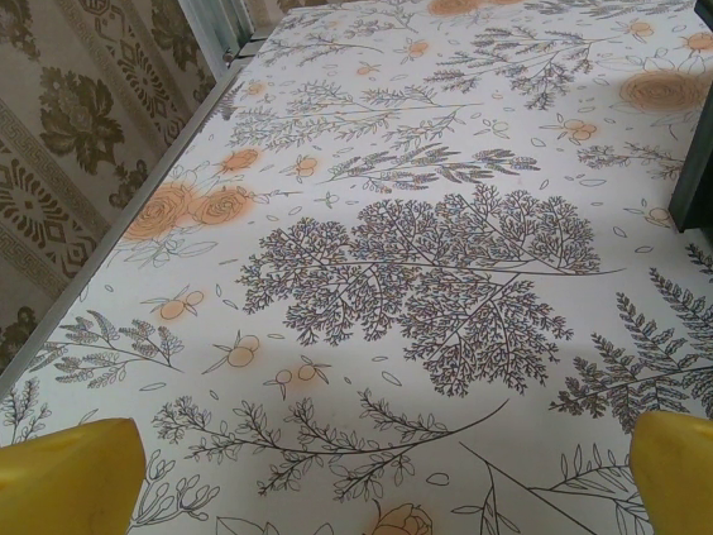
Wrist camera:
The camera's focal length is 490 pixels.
[request] What distance is there between the spot at pixel (434, 473) and the spot at pixel (181, 80)? [centimeters]
[reply] 40.2
[request] What distance is there between the spot at pixel (333, 242) and the spot at pixel (192, 190)? [centimeters]
[reply] 10.3
[request] What distance is there between the spot at pixel (9, 528) and the spot at pixel (101, 344)? [centimeters]
[reply] 17.4
[request] Tell me if the spot at pixel (9, 528) is beyond 3.2 centimetres from the camera.
[reply] yep
[request] How far does the spot at pixel (637, 1) lie from the point of view of this shot? [centimeters]
[reply] 31.3
[request] From where this photo was taken, how far away is the spot at pixel (181, 80)? [centimeters]
[reply] 43.4
[request] Camera distance of the spot at pixel (192, 190)? [centimeters]
[reply] 28.6
